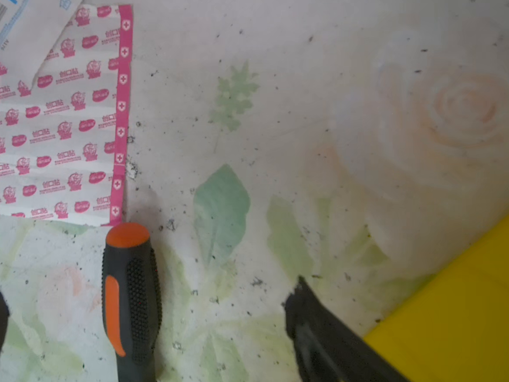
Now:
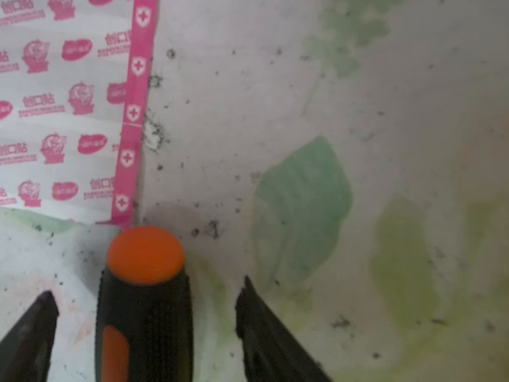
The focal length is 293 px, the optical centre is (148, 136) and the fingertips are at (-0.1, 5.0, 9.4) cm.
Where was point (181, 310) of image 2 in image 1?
[148, 264]
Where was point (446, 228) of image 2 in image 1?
[307, 214]
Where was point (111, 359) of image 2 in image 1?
[110, 300]
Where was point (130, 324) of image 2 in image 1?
[119, 272]
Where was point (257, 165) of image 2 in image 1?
[192, 183]
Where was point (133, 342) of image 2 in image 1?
[120, 284]
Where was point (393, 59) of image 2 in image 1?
[258, 119]
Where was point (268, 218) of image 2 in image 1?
[203, 215]
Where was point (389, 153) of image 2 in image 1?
[265, 171]
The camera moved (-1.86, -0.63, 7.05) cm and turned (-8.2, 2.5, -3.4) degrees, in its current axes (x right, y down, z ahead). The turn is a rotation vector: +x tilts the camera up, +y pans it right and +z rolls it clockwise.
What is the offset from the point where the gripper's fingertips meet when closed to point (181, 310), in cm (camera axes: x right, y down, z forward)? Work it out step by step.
Match in image 1: (148, 264)
Lens distortion: small
Without the rotation = (148, 264) rotated by (8.2, -2.5, 3.4) degrees = (129, 216)
Parallax in y = 216 - 310 = -94 px
Pixels from centre = 216 - 136 = 80 px
Depth = (focal length × move down - pixels from centre × move ahead) / parallax = (293 × (-0.63) - 80 × 7.05) / (-94) = (-184.59 - 564) / (-94) = -748.59 / (-94) = 8.0 cm
Right of the camera ≈ 0.9 cm
Down from the camera ≈ 4.4 cm
From the fingertips = (right, down, depth) - fingertips = (0.9, 4.4, 8.0) - (-0.1, 5.0, 9.4) = (1.0, -0.6, -1.4) cm
If I closed now, would that point be between the fingertips? maybe
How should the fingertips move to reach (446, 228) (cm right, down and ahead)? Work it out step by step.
Match in image 1: (307, 214)
Lens distortion: small
Without the rotation = (307, 214) rotated by (8.2, -2.5, 3.4) degrees = (283, 178)
Parallax in x = 283 - 446 = -163 px
Pixels from centre = 283 - 148 = 135 px
Depth = (focal length × move right - pixels from centre × move ahead) / parallax = (293 × (-1.86) - 135 × 7.05) / (-163) = (-544.98 - 951.75) / (-163) = -1496.73 / (-163) = 9.2 cm
Right of the camera ≈ 9.4 cm
Down from the camera ≈ 2.7 cm
From the fingertips = (right, down, depth) - fingertips = (9.4, 2.7, 9.2) - (-0.1, 5.0, 9.4) = (9.5, -2.3, -0.2) cm
If I closed now, would that point be between the fingertips? no
